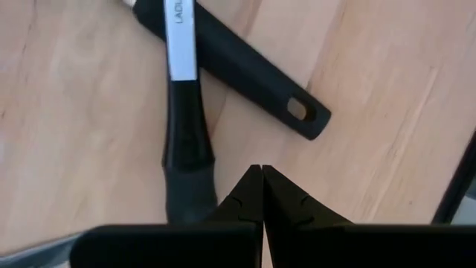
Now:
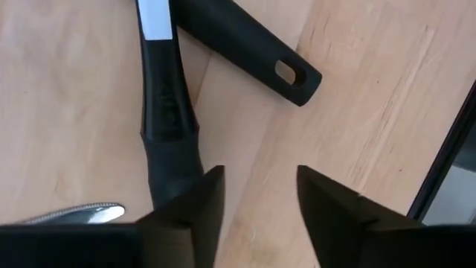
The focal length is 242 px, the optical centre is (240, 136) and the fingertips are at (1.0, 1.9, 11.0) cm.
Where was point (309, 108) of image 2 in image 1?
[319, 142]
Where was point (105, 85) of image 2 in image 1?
[131, 117]
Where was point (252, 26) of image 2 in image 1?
[266, 66]
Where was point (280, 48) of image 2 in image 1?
[291, 86]
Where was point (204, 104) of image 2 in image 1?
[220, 135]
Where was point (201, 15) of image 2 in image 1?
[221, 57]
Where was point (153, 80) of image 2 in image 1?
[176, 116]
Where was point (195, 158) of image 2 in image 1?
[211, 188]
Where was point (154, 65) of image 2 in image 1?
[178, 102]
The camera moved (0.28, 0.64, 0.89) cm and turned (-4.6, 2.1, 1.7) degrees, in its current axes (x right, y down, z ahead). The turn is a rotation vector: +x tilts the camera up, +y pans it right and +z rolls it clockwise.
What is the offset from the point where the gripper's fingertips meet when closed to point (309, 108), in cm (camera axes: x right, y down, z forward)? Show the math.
In image 1: (319, 142)
Lens distortion: small, but the point shifts too little to triangulate reliably
Depth by eye ≈ 15.5 cm
Right of the camera = (x - centre x) * depth / focal length = (309 - 240) * 15.5 / 242 = 4.4 cm
Down from the camera = (y - centre y) * depth / focal length = (108 - 136) * 15.5 / 242 = -1.8 cm
From the fingertips = (right, down, depth) - fingertips = (4.4, -1.8, 15.5) - (1.0, 1.9, 11.0) = (3.4, -3.7, 4.5) cm
Between the fingers? no
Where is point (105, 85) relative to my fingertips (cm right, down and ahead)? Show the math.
In image 1: (131, 117)
Lens distortion: small, but the point shifts too little to triangulate reliably
Depth by eye ≈ 12.3 cm
Right of the camera = (x - centre x) * depth / focal length = (105 - 240) * 12.3 / 242 = -6.9 cm
Down from the camera = (y - centre y) * depth / focal length = (85 - 136) * 12.3 / 242 = -2.6 cm
From the fingertips = (right, down, depth) - fingertips = (-6.9, -2.6, 12.3) - (1.0, 1.9, 11.0) = (-7.9, -4.5, 1.3) cm
Between the fingers? no
